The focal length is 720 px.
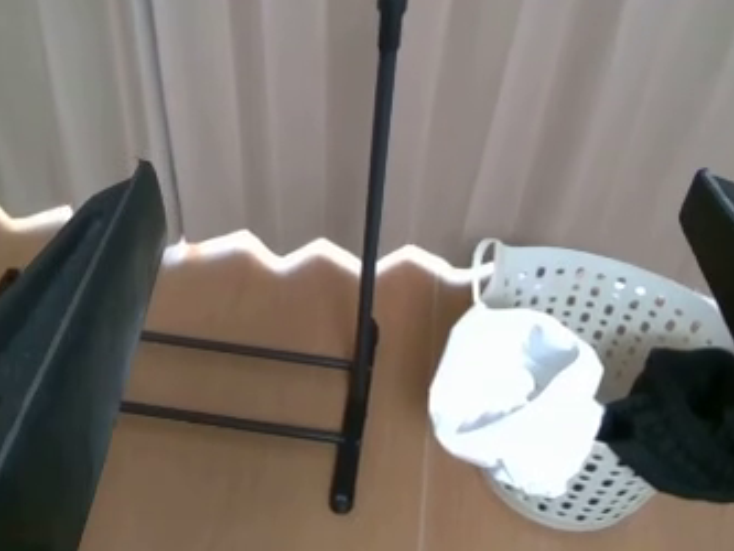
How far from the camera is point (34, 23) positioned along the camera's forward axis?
126.5cm

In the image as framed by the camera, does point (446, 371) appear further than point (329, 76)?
No

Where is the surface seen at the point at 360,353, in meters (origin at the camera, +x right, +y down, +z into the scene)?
(-0.012, 0.129, 1.220)

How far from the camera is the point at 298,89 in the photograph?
1324 mm

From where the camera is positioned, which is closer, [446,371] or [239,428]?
[446,371]

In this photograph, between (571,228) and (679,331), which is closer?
(679,331)

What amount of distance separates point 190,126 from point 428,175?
0.481 metres

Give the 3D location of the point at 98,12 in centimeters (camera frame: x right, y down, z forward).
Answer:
(-48.3, -47.3, 126.0)

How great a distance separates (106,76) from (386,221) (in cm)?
62.4

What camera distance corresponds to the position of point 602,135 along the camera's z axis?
4.274 ft

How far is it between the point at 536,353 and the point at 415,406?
0.385 m

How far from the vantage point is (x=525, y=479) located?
0.987m

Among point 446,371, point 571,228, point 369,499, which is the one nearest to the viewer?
point 446,371

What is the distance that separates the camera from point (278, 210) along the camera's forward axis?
1513 mm

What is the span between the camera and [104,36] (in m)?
1.293

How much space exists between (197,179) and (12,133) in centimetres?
38.8

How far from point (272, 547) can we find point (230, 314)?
0.501 metres

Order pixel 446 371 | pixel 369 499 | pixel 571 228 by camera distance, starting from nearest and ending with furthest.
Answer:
pixel 446 371 → pixel 369 499 → pixel 571 228

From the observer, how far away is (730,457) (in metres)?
0.900

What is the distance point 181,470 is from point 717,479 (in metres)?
0.837

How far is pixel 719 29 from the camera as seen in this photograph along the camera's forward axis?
1.134 metres

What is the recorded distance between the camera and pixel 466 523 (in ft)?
4.037

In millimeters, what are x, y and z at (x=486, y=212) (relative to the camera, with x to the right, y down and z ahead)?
(245, -132, 1483)
